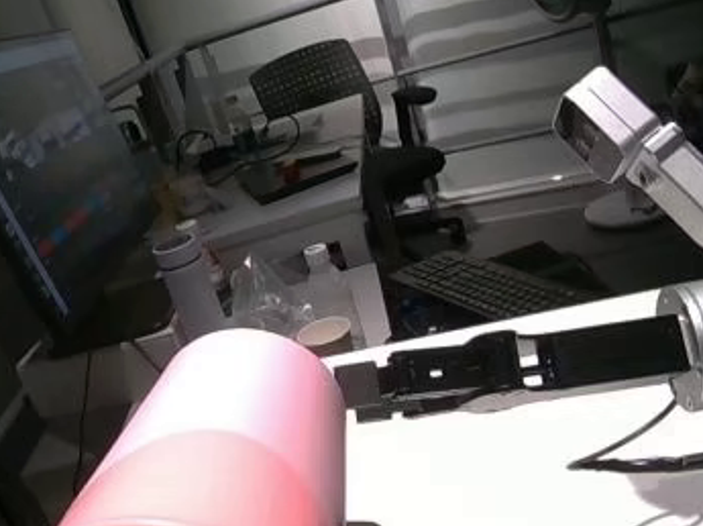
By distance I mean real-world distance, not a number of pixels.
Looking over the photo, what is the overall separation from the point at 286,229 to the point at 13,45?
582 mm

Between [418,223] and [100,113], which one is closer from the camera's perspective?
[100,113]

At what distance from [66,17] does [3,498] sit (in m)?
1.772

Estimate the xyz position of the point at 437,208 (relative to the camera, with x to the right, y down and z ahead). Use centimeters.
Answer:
(36.5, -22.9, 352.6)

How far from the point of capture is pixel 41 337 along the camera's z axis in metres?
1.295

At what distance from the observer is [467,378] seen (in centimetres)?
36.7

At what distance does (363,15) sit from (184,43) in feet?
2.431

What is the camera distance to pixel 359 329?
43.19 inches

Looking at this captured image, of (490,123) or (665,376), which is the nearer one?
(665,376)

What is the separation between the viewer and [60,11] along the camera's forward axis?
2.581 m

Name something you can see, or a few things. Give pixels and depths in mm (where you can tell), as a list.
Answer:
- cup (221, 486)
- monitor (25, 172): 1020 mm

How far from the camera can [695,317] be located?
34.6cm

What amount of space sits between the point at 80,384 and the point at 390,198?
202.1 cm

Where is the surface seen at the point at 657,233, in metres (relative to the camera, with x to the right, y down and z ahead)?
(1.028, -0.095, 2.786)

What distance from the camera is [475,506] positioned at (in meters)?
0.513

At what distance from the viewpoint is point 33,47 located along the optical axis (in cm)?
122.9

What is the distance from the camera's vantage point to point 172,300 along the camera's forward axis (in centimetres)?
113.4

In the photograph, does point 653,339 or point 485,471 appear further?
point 485,471
